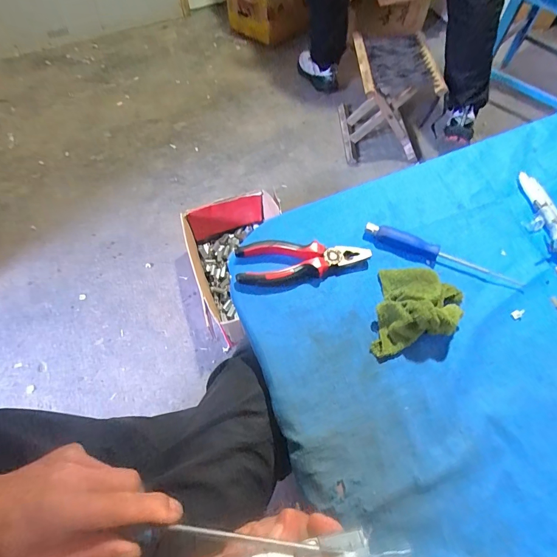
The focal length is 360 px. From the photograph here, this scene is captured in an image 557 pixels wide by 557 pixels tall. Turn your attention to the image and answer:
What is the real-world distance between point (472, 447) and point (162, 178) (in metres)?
1.352

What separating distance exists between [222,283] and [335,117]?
90.9cm

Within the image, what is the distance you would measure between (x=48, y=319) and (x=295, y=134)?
3.671 ft

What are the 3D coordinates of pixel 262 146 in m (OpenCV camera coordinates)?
(-0.065, -0.533, 1.450)

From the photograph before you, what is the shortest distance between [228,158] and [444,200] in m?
1.077

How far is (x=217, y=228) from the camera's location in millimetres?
1137

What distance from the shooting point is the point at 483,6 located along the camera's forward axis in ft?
3.503

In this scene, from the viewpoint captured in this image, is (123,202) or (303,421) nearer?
(303,421)

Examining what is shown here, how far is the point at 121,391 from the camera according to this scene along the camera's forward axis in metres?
1.010

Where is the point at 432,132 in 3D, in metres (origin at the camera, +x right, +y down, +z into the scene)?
(0.556, -0.528, 1.303)

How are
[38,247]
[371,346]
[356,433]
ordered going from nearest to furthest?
1. [356,433]
2. [371,346]
3. [38,247]

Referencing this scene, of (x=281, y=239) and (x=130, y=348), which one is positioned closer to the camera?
(x=281, y=239)

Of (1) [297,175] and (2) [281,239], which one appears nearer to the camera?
(2) [281,239]

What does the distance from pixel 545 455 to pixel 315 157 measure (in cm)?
126.2

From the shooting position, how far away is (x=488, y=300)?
0.415 metres

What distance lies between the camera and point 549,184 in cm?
50.7

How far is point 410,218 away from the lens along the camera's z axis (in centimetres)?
47.1

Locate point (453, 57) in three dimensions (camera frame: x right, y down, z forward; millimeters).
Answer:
(584, -736, 1197)

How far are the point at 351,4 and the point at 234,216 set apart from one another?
1076mm

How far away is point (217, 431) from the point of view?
1.230ft

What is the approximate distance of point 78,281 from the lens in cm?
113.0

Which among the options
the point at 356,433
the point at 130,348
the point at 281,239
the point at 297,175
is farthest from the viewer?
the point at 297,175

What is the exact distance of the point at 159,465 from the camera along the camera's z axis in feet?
1.261
